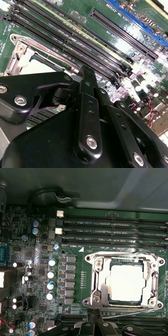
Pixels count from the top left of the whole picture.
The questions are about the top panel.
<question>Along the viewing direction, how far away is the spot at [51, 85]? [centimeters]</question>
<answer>9.8 centimeters</answer>
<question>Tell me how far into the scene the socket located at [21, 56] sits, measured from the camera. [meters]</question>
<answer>0.153 meters</answer>
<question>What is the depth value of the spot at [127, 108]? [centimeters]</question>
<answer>12.0 centimeters</answer>
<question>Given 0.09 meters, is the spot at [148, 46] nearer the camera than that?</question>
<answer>No</answer>
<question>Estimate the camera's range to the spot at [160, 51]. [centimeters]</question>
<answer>16.5 centimeters</answer>
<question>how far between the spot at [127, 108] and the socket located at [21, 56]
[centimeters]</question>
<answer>12.5 centimeters</answer>
